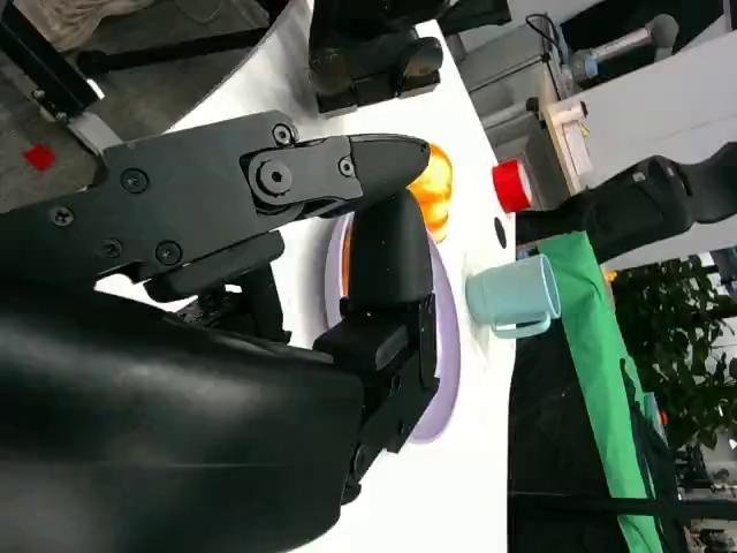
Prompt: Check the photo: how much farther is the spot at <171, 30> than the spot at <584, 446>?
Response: by 0.365 meters

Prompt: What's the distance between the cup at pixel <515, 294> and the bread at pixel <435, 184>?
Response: About 0.174 meters.

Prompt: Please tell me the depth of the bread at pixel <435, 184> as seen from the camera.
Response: I'd estimate 0.445 meters.

